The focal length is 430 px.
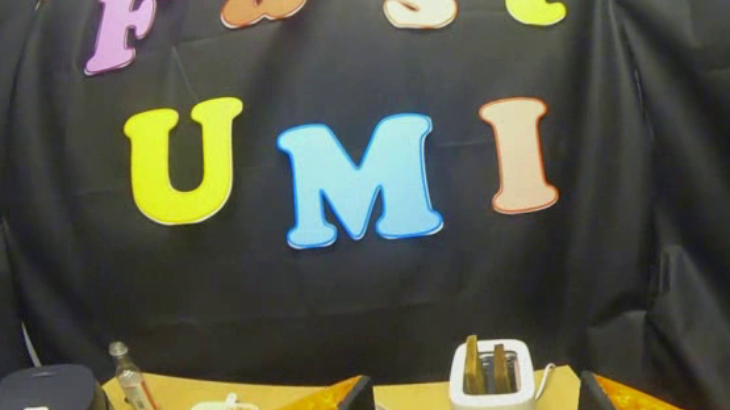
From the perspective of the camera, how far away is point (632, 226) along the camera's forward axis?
0.913 m

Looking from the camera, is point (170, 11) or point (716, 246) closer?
point (716, 246)

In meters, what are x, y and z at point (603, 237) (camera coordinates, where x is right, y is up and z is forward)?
(0.601, -0.095, 0.952)

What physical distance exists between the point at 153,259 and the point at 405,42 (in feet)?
2.880

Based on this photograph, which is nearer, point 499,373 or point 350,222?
point 499,373

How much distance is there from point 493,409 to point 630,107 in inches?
35.35

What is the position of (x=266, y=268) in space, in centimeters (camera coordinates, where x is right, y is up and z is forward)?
(-24.0, -16.8, 98.2)

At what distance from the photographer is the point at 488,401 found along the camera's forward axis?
1.634 ft

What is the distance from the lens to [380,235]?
0.981 metres

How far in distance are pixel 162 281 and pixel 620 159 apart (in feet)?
4.003

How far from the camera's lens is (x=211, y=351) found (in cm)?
97.8

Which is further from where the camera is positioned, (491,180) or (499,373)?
(491,180)

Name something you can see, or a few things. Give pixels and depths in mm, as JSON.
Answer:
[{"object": "white box", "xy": [496, 402], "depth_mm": 492}]

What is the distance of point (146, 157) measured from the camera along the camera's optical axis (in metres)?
0.968

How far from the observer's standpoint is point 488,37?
38.81 inches

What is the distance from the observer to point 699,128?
704mm

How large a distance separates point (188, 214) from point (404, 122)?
57.8cm

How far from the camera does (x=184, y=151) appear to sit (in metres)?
0.972
